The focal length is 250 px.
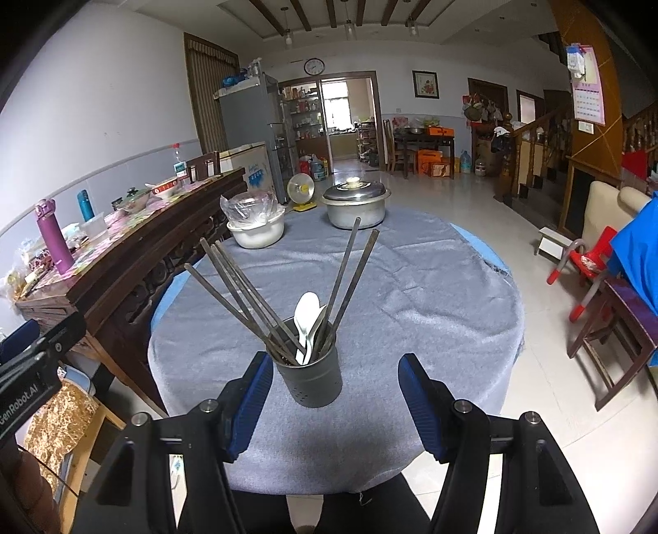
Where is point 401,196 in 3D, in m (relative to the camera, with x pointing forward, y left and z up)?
(2.941, -0.854, 1.169)

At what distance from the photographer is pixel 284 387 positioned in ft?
1.121

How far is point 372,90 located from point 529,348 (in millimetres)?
4742

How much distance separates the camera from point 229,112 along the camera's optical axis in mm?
2405

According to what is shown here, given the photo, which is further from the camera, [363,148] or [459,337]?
[363,148]

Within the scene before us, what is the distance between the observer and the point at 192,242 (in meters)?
0.727

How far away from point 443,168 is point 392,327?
14.115ft

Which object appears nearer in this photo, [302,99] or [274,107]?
[274,107]

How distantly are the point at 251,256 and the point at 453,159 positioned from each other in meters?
4.226

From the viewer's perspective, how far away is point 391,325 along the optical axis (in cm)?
41.5

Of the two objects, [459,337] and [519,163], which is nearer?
[459,337]

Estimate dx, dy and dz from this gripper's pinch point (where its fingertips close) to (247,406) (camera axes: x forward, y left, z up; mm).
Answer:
(-49, 32, -6)

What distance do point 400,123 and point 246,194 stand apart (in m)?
4.476

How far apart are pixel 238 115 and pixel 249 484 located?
344.4 centimetres

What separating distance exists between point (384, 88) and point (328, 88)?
3.611 ft

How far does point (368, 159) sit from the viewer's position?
468.1 centimetres

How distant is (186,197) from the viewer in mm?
674

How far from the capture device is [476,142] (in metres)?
3.767

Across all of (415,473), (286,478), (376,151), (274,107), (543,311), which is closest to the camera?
(286,478)

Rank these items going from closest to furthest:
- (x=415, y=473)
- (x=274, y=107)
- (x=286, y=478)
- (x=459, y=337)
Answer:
(x=286, y=478)
(x=459, y=337)
(x=415, y=473)
(x=274, y=107)

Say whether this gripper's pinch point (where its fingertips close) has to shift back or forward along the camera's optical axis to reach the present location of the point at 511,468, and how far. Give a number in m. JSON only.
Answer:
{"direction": "back", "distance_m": 0.079}

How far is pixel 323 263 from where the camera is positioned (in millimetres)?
607

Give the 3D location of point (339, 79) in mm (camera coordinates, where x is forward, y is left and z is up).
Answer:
(3488, -104, 3912)

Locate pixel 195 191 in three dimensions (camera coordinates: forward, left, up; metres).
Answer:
(0.720, 0.470, 0.334)

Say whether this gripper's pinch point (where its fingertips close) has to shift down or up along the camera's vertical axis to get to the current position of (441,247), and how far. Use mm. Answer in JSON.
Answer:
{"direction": "up", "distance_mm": 146}

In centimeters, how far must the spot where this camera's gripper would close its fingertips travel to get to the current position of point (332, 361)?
14.9

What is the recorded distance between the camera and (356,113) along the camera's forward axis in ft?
13.454
